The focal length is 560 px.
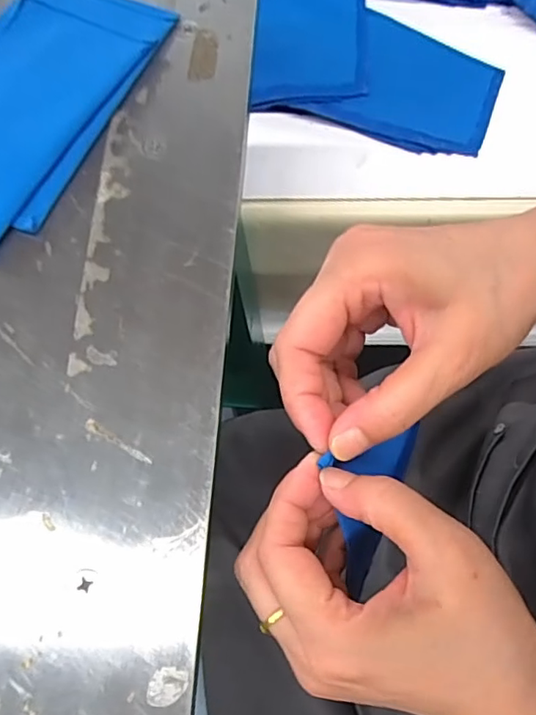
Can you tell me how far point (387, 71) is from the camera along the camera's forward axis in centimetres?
46.5

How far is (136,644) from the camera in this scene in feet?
0.592

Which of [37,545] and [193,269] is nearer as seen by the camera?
[37,545]

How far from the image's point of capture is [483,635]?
0.165 m

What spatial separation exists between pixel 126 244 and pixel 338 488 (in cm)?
14.1

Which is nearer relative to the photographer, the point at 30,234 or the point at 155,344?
the point at 155,344

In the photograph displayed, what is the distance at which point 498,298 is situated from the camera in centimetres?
20.5

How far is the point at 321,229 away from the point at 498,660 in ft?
1.065

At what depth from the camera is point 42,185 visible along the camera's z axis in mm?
276

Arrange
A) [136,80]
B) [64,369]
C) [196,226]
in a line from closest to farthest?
[64,369]
[196,226]
[136,80]

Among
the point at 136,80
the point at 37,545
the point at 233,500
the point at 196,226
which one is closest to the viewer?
the point at 37,545

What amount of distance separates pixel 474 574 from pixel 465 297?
0.096 metres

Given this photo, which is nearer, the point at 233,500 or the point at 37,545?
the point at 37,545

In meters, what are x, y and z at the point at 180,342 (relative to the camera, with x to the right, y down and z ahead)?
(-0.035, -0.003, 0.238)

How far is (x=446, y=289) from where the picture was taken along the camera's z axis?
0.669 ft

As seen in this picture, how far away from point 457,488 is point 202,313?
247mm

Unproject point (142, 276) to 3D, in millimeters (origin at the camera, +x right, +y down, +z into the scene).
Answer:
(-52, -30, 254)

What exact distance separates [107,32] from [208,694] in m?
0.402

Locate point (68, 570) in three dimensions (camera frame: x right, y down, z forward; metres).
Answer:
(-0.072, 0.077, 0.195)

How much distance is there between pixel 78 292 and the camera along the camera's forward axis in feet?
0.825

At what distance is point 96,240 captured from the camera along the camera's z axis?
0.264 meters

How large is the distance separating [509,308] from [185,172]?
0.510 feet

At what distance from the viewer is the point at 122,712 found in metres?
0.170
